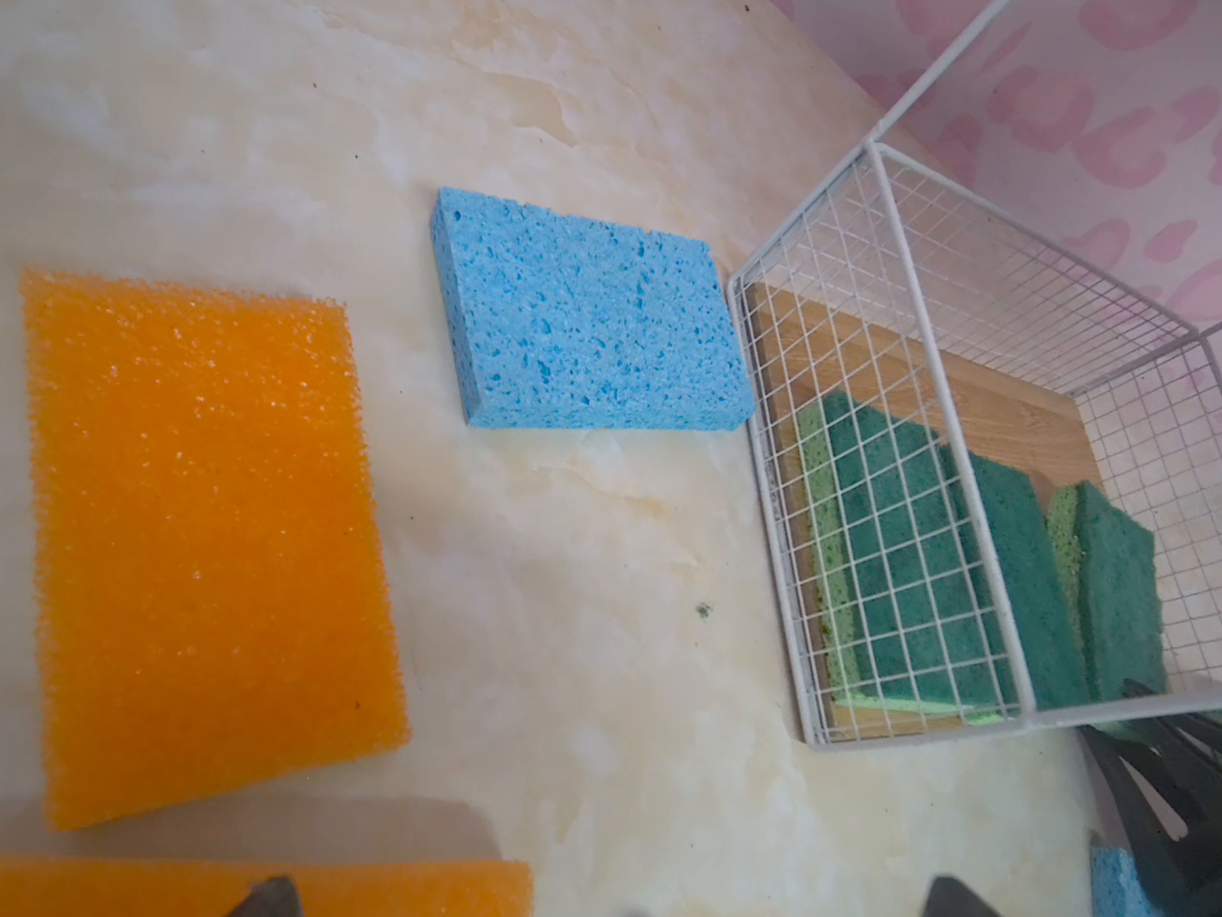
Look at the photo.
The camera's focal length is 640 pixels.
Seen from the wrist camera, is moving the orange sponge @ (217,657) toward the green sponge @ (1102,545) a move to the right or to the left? right
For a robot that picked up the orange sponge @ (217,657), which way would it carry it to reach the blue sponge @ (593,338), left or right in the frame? right
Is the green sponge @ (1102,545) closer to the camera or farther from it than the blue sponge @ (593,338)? farther
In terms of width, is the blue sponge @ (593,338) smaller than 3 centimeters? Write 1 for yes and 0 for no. 0
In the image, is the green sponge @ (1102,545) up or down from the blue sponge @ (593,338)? down
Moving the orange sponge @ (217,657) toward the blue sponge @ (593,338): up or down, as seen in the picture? up
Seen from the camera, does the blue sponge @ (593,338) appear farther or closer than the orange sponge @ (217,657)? farther
